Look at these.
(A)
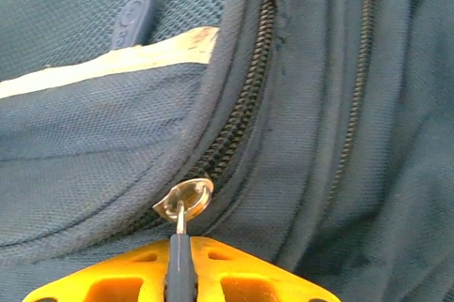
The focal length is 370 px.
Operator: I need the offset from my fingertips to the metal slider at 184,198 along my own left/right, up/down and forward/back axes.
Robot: 0.0 centimeters to the right, 2.0 centimeters up, 0.2 centimeters back.
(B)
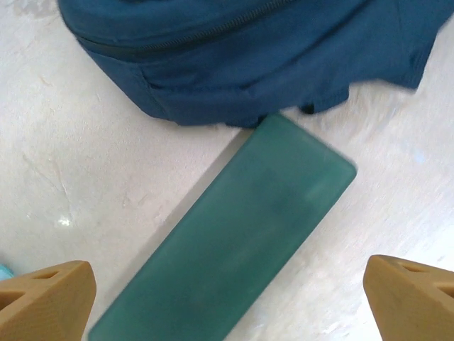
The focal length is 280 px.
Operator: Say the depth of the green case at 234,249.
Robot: About 17.0 centimeters.
